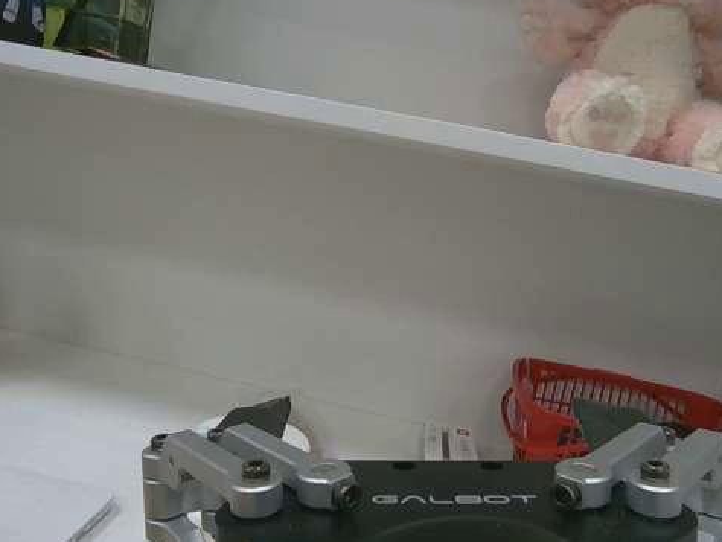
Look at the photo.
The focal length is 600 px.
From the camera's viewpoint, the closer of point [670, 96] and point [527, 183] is point [670, 96].
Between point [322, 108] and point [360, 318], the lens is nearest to point [322, 108].
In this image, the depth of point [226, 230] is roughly seventy-five centimetres.
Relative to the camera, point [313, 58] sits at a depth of seventy centimetres.
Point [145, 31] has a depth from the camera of sixty-three centimetres.
